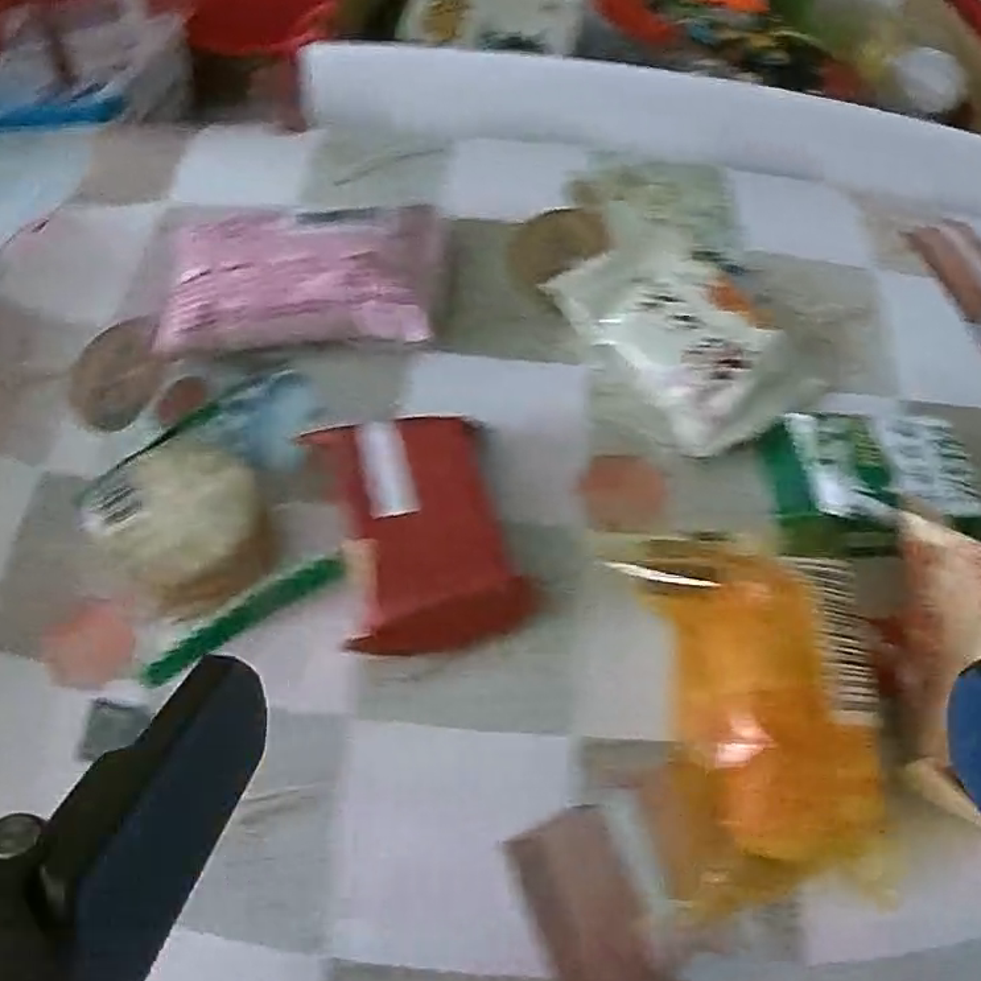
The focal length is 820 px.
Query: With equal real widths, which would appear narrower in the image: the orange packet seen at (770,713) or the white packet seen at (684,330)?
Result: the white packet
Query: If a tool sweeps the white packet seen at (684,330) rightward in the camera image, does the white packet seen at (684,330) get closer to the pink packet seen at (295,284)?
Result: no
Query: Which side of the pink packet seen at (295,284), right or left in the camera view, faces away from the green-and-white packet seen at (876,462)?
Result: left
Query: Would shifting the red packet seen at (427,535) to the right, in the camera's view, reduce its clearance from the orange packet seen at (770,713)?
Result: yes
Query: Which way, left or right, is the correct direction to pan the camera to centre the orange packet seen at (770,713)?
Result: right
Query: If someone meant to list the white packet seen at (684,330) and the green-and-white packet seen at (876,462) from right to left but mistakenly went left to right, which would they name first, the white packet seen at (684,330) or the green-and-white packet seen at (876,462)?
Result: the white packet
